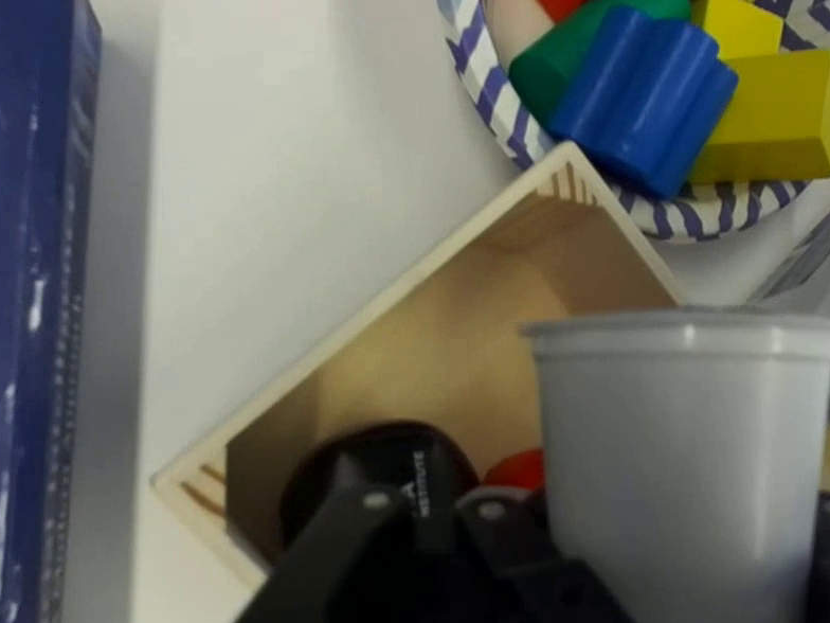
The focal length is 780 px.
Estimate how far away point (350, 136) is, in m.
0.25
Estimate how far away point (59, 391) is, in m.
0.18
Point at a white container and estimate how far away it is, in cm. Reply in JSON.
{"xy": [683, 390], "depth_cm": 11.1}
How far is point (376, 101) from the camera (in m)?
0.25
